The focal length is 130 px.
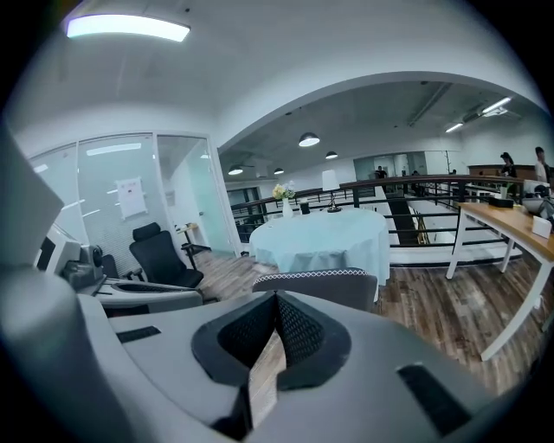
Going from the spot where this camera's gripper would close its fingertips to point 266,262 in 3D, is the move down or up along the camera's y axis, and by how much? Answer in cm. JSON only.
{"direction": "down", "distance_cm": 15.6}

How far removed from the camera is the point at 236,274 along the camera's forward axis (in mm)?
1887

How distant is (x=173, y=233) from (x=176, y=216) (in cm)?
295.3

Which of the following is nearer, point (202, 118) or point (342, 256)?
point (342, 256)

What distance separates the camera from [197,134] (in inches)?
72.19

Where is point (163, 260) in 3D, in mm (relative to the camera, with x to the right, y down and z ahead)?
(-1255, 392, 1160)

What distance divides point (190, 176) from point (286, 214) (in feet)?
8.81

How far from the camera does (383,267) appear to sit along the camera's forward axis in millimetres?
595

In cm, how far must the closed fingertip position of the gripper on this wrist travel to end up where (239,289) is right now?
168.0

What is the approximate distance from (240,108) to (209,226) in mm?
2348

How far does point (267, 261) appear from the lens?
0.69 metres

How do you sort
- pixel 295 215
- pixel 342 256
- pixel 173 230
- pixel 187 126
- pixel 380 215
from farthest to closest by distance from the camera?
pixel 187 126 > pixel 173 230 > pixel 295 215 > pixel 380 215 > pixel 342 256

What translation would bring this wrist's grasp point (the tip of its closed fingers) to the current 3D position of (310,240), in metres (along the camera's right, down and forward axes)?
(0.179, 0.025, 0.541)

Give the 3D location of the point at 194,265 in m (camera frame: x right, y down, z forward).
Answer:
(-0.915, 0.452, 1.290)

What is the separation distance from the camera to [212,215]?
8.208 feet

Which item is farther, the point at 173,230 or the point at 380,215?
the point at 173,230

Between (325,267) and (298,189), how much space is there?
641.8 cm

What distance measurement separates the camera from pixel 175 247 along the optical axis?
1.38m

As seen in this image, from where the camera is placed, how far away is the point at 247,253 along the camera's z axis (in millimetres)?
2564

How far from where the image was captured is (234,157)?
15.269ft

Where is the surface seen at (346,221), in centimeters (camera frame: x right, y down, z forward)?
(46.2, -1.9, 79.8)

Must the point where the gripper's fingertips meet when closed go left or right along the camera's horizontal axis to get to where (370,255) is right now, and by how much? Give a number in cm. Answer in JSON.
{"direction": "right", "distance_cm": 44.9}

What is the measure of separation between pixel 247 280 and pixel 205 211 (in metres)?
1.79

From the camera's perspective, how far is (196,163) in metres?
2.32

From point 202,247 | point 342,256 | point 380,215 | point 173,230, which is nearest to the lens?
point 342,256

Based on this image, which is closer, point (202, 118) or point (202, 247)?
point (202, 118)

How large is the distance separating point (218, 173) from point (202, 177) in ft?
1.44
